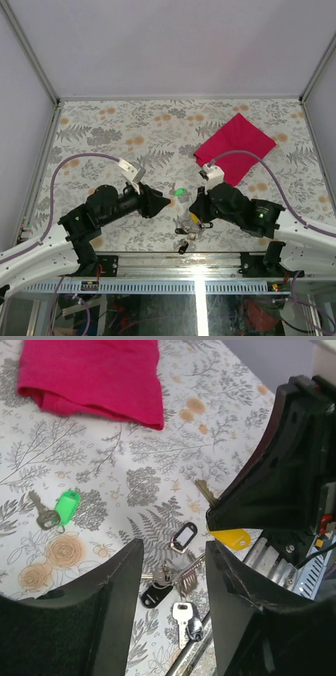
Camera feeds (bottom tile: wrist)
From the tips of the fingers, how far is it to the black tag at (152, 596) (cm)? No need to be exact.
20 cm.
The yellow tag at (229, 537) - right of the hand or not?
Yes.
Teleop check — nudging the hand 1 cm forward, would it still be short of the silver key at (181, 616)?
Yes.
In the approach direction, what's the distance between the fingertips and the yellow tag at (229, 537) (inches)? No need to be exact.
2 in.
